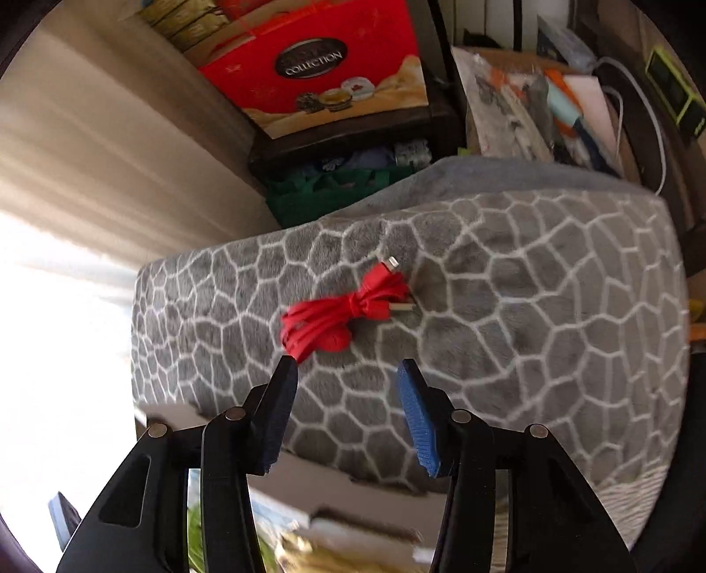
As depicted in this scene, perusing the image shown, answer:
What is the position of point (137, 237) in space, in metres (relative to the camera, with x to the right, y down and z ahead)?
(-0.302, -0.080, 0.302)

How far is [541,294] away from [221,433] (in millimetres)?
175

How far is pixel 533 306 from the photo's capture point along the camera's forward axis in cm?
13.7

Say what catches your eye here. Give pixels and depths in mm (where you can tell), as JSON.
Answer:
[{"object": "bundled red cable", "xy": [344, 309]}, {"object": "green bag", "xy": [327, 194], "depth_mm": 481}]

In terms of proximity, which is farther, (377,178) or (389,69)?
(377,178)

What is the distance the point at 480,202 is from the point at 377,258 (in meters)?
0.083

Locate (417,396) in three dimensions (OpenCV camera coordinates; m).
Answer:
(0.025, 0.037, 0.089)

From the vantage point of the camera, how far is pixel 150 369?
247 millimetres

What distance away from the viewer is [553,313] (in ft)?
0.431

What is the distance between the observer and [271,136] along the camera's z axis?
0.480 metres

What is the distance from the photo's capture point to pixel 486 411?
0.136 meters

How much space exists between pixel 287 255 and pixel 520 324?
167 millimetres

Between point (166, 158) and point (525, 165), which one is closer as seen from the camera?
point (525, 165)

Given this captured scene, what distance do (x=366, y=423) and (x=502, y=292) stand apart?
0.385ft

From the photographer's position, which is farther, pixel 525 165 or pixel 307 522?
pixel 525 165

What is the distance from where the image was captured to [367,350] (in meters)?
0.167

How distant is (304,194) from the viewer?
19.32 inches

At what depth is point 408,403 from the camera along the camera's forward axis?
0.098 m
